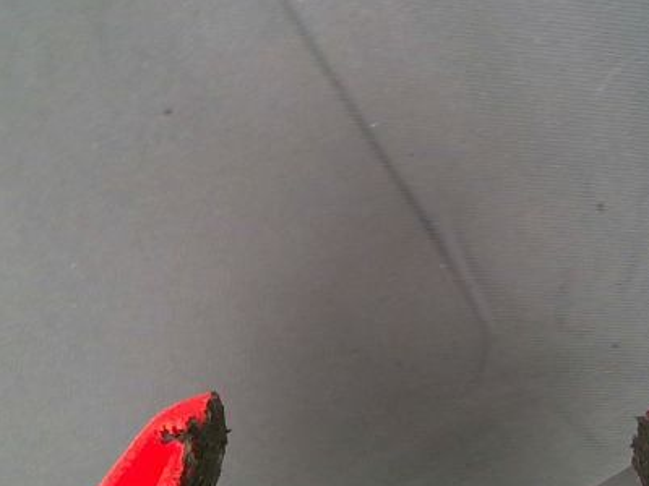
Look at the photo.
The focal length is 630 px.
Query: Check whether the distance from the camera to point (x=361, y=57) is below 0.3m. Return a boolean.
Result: true
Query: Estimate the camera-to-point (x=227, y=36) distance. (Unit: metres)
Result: approximately 0.177m
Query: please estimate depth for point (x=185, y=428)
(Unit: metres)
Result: approximately 0.084m
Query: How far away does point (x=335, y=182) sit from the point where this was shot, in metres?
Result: approximately 0.185m
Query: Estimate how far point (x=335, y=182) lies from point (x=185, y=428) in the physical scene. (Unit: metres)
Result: approximately 0.112m
